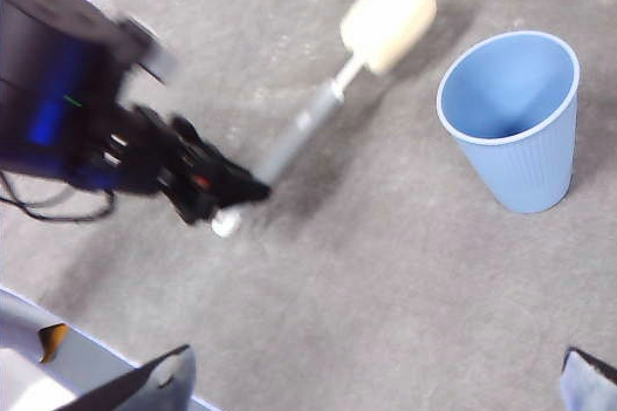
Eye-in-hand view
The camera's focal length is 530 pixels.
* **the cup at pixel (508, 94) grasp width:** 8 centimeters
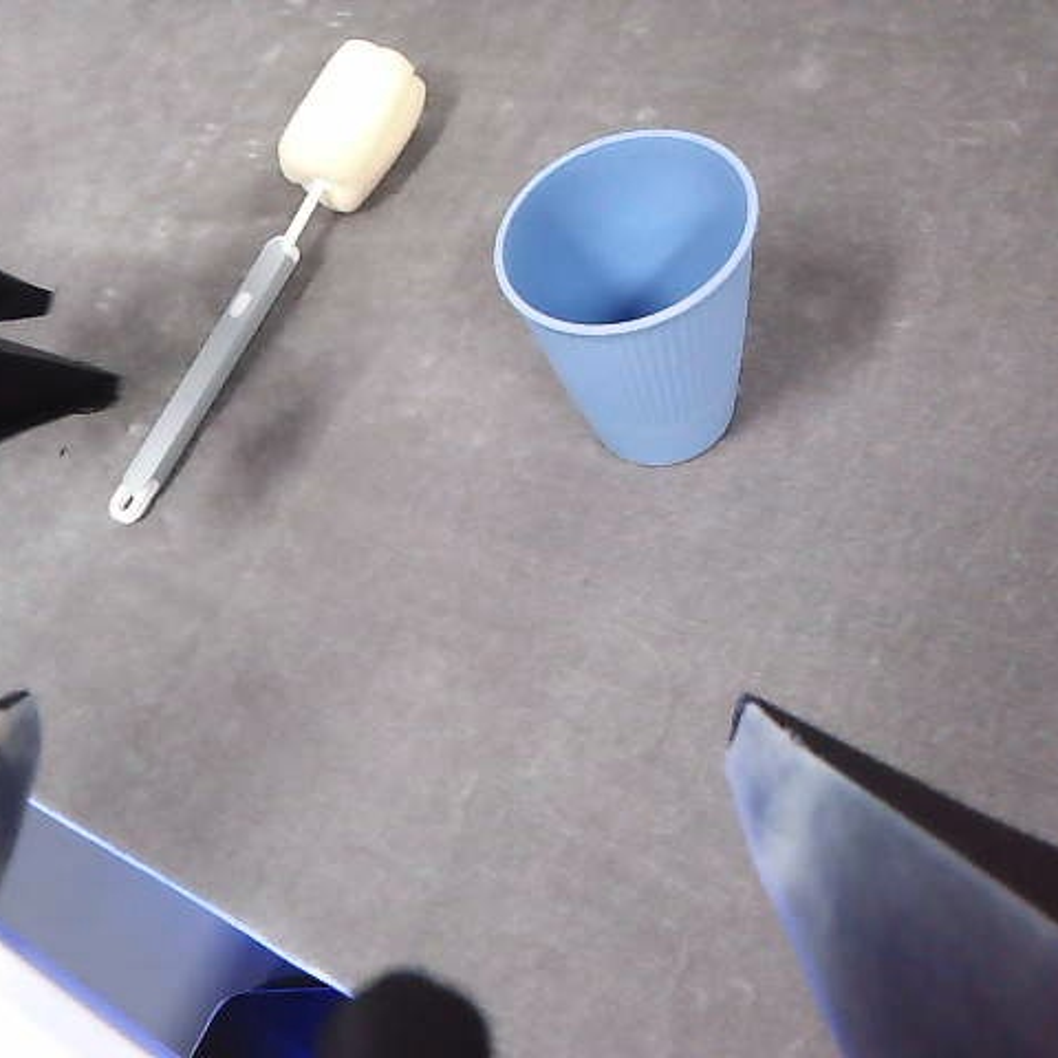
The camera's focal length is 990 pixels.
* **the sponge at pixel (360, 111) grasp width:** 5 centimeters
